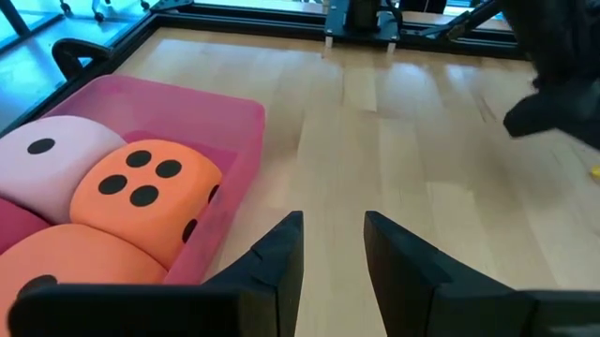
Query: Please tell me the depth of the pink die at (42,164) as seen from the camera.
Result: 21.1 cm
Query: Tell me how wide the orange die at (145,191) is.
Result: 7.9 cm
Query: What depth would a depth sensor at the camera report for the orange die at (145,191)?
Result: 20.4 cm
Query: Distance, the pink die at (42,164) to the orange die at (145,191)?
Result: 7.9 cm
